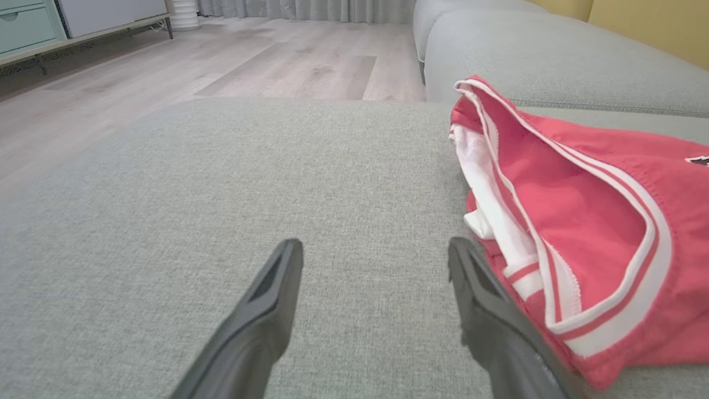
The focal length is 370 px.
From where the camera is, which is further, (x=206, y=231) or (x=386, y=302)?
(x=206, y=231)

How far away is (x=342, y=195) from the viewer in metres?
0.255

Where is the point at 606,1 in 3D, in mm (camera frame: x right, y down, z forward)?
(903, -711, 1297)

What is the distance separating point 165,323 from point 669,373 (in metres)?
0.226

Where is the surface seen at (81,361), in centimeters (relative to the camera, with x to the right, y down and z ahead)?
(-11.9, 7.1, 16.1)

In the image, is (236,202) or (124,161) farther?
(124,161)

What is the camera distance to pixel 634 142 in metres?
0.221

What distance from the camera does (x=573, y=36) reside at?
3.027ft

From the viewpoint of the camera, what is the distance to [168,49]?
7.777 ft

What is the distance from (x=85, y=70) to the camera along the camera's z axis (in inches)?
76.08

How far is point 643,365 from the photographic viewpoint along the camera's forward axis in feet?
0.484

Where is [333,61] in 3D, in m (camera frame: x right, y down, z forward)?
(-0.117, -0.784, 2.168)

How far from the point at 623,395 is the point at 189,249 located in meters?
0.225

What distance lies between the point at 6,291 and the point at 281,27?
3279 millimetres

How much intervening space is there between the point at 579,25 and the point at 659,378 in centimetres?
127.9

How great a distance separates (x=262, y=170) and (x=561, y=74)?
0.586 meters

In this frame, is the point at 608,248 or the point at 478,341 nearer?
the point at 478,341

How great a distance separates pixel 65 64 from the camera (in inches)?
80.56

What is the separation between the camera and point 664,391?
13.9 centimetres

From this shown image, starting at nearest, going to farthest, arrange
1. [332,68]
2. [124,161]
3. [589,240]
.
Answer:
[589,240], [124,161], [332,68]

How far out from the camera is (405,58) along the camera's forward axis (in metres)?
2.235

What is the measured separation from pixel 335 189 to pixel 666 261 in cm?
18.7

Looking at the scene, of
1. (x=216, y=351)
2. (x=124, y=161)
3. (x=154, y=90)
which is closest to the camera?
(x=216, y=351)
